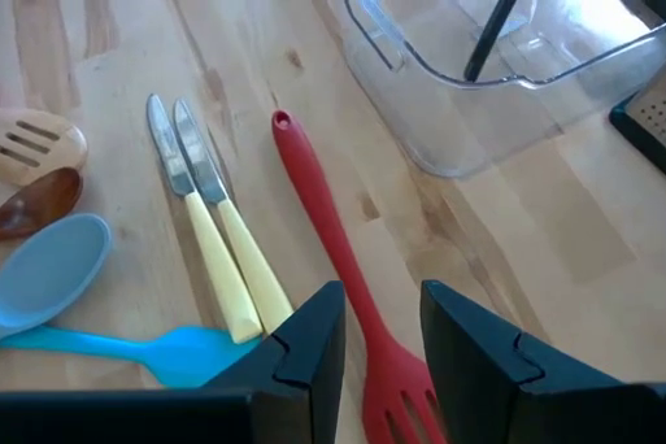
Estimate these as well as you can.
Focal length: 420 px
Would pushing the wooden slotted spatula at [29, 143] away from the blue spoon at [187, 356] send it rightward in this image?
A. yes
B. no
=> B
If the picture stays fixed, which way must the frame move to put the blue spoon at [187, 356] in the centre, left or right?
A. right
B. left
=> B
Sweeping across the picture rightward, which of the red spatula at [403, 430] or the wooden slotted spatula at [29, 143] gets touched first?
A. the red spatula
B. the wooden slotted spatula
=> B
